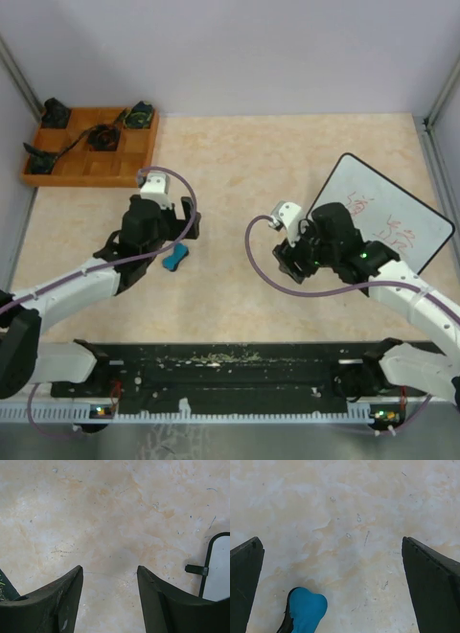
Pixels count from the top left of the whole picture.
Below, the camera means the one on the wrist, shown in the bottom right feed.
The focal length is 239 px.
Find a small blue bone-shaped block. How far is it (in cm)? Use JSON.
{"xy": [303, 615], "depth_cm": 22.1}
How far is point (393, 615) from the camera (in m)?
0.260
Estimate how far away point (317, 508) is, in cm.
28.0
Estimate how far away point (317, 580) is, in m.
0.256
